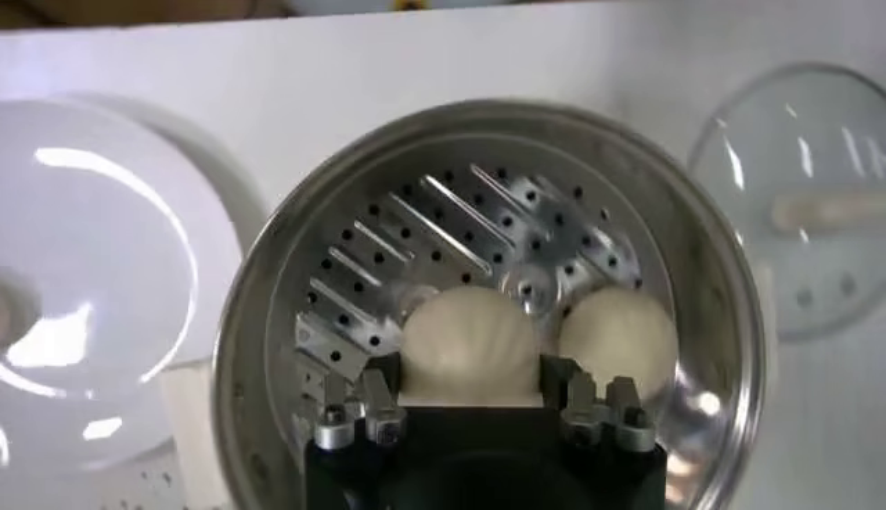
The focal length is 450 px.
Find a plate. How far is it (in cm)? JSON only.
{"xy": [121, 254], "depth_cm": 40.7}
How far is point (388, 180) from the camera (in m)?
0.289
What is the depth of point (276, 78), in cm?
41.3
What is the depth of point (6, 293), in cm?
40.1
